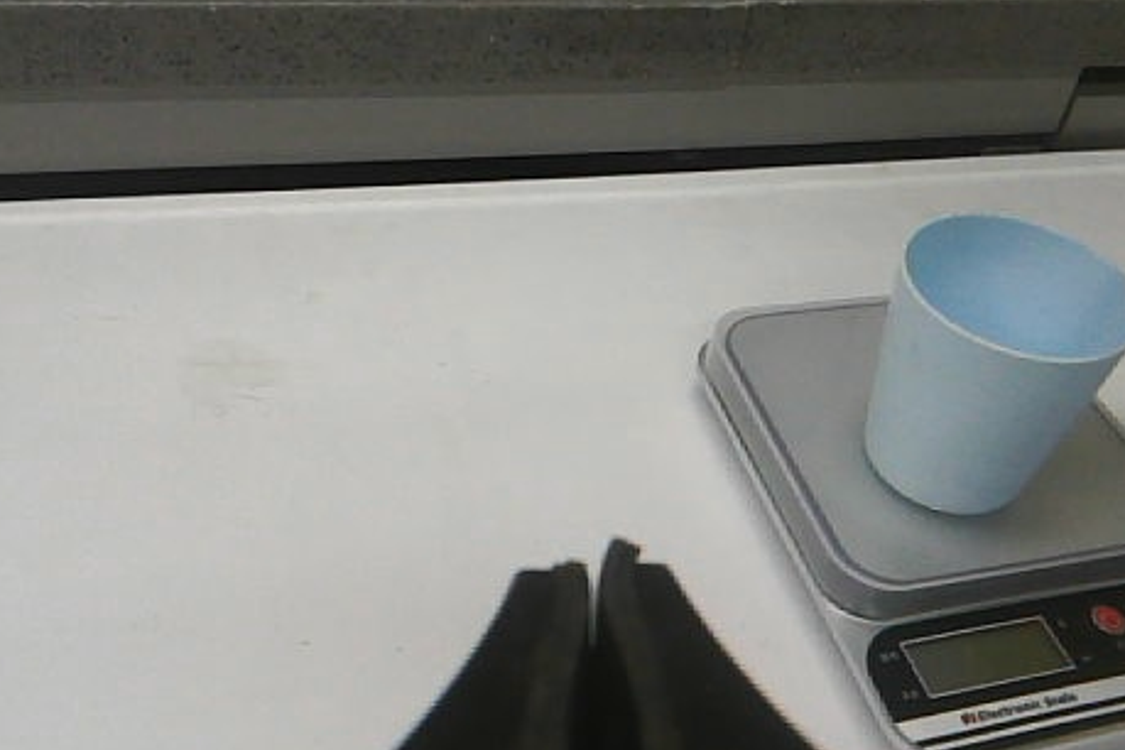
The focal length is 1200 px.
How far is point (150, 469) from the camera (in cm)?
44.1
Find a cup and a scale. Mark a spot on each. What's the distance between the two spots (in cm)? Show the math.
Cup: at (1011, 322), depth ≈ 42.1 cm
Scale: at (1055, 623), depth ≈ 40.4 cm
Gap across the image ≈ 10.2 cm
Depth gap = 42.1 - 40.4 = 1.7 cm
Distance = sqrt(gap across the image^2 + depth gap^2) = sqrt(10.2^2 + 1.7^2) = 10.3 cm
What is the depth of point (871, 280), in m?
0.584
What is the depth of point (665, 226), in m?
0.599
